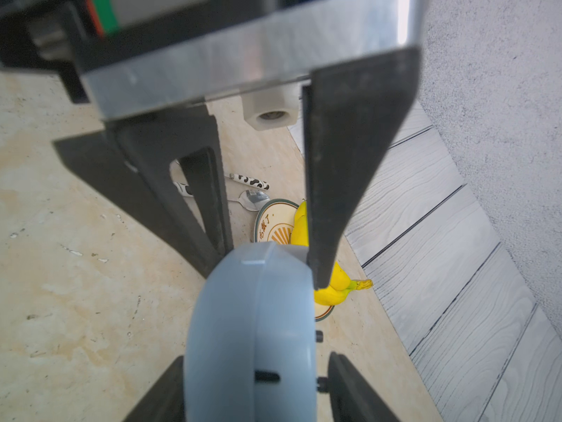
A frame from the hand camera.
From the lens, the spot at (241, 282) is about 8 cm away.
In the depth comparison of the spot at (377, 250) and the spot at (6, 228), the closer one is the spot at (6, 228).
Behind the spot at (306, 274), at a greater camera distance, sits the spot at (261, 175), by 35 cm.
The Euclidean distance from the spot at (377, 250) to the spot at (306, 274) measures 54 cm.
From the lens, the spot at (93, 244) is about 21 cm away.
The spot at (93, 244) and the spot at (35, 223) sit about 4 cm from each other.
